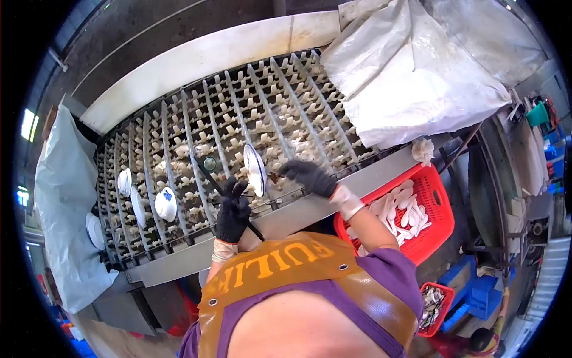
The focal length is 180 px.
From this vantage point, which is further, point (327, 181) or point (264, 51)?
point (264, 51)

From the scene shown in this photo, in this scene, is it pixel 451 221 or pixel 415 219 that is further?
pixel 415 219

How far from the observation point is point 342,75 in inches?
25.68

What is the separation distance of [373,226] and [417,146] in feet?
1.29

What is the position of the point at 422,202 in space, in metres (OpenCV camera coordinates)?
(0.608, 0.123, 0.752)

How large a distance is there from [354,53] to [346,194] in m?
0.60

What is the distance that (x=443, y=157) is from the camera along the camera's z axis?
130.3 centimetres

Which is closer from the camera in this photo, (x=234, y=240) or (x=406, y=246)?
(x=234, y=240)

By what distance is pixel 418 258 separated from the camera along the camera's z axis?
1.963 ft

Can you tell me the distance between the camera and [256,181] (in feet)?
1.87

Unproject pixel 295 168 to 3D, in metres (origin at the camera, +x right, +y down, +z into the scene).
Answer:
(-0.008, -0.021, 0.424)

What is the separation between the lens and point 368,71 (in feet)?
2.00

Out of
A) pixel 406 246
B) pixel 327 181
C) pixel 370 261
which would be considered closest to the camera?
pixel 370 261

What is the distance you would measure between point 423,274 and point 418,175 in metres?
1.32

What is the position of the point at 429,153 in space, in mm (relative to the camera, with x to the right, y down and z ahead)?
(503, -93, 573)

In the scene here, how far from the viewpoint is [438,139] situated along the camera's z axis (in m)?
0.79

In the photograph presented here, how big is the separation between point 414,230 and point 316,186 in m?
0.67

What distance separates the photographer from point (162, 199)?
1.516 ft

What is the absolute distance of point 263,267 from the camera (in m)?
0.25

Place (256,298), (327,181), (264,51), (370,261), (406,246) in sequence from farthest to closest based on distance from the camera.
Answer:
(406,246)
(264,51)
(327,181)
(370,261)
(256,298)

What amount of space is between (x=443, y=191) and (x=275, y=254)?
2.484 feet

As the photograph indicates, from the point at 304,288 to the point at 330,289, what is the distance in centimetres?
2.9

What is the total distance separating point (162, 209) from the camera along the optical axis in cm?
45.4
